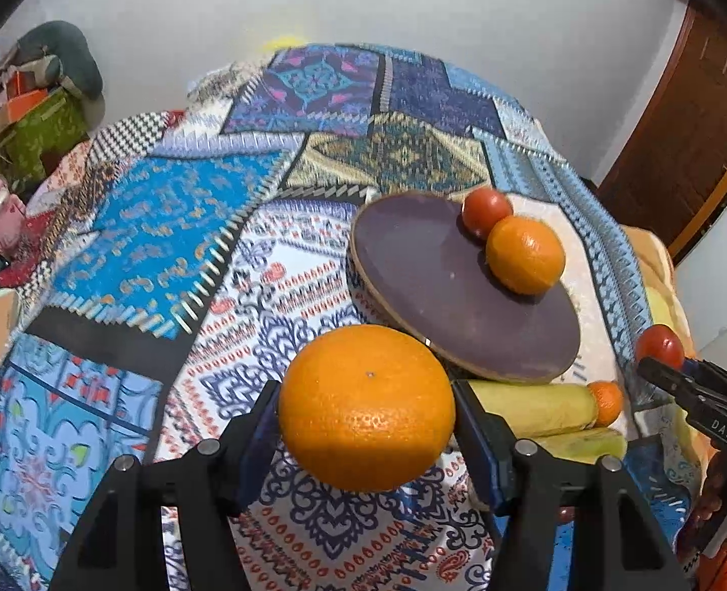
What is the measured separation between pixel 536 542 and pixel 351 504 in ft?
0.317

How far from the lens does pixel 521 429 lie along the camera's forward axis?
0.440 ft

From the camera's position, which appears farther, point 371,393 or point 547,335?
point 547,335

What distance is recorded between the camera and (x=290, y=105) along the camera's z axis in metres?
0.371

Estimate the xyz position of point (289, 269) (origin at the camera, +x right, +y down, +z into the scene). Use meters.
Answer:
(-0.049, -0.017, 0.200)

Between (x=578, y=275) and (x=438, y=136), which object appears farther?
(x=438, y=136)

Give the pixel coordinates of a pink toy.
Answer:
[2, 218]

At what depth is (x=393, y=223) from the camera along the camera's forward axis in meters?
0.240

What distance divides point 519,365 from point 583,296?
0.475 ft

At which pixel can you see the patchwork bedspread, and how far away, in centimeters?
(176, 243), 20.5 centimeters

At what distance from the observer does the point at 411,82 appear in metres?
0.438

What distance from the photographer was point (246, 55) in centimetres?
90.6

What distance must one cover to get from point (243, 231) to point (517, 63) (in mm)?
1620

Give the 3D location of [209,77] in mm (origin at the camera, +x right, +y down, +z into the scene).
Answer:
(-316, -450, 462)

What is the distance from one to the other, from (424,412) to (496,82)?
1659mm

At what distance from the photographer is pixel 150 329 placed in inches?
6.10

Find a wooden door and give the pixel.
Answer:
(697, 132)

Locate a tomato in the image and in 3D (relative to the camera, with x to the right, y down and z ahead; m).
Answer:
(487, 214), at (0.105, -0.070, 0.243)

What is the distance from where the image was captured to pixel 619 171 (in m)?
1.481

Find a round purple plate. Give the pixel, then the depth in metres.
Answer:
(449,293), 0.212 metres

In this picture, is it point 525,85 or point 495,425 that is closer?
point 495,425

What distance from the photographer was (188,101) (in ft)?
1.563
